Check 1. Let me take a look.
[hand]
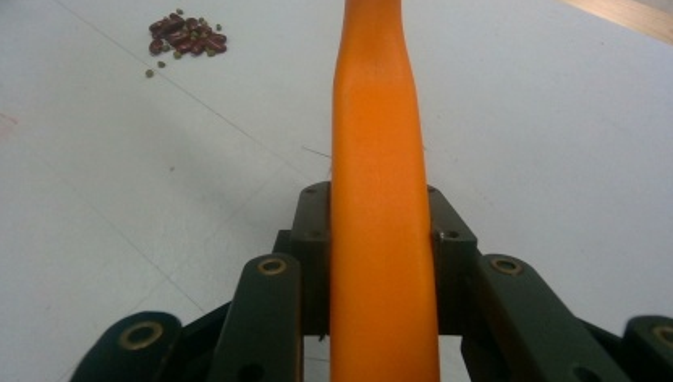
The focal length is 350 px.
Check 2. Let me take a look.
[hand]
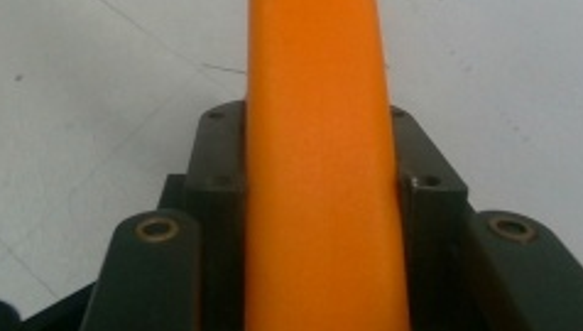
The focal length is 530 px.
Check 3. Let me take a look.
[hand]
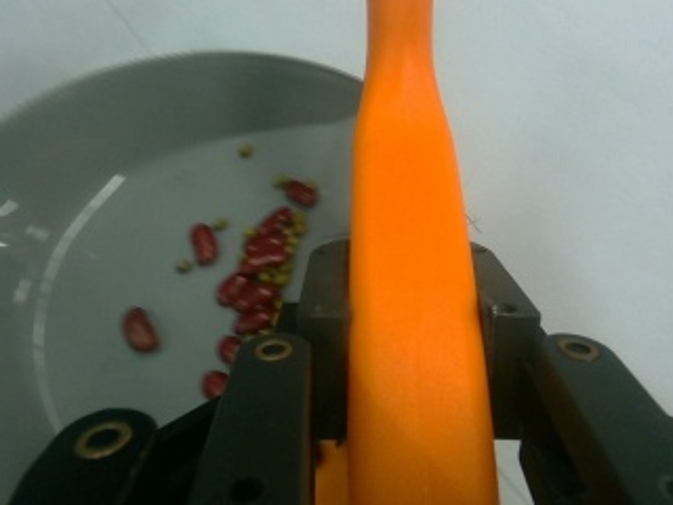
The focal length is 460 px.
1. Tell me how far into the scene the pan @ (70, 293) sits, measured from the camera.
16.7cm
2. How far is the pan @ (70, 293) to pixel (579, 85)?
22.5cm
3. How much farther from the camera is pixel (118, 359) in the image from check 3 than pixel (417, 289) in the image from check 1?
7.9cm
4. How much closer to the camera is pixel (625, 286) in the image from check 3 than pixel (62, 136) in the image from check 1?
6.7cm
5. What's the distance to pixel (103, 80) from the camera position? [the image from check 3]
17.3cm
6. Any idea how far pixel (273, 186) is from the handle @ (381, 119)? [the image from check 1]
12.9cm
